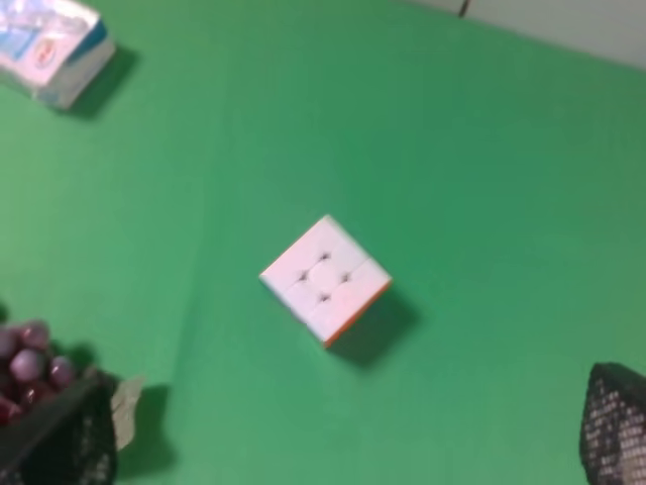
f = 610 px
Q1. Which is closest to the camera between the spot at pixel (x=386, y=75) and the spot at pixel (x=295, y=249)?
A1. The spot at pixel (x=295, y=249)

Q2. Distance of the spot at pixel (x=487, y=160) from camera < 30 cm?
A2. No

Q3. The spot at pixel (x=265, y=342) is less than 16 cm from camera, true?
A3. No

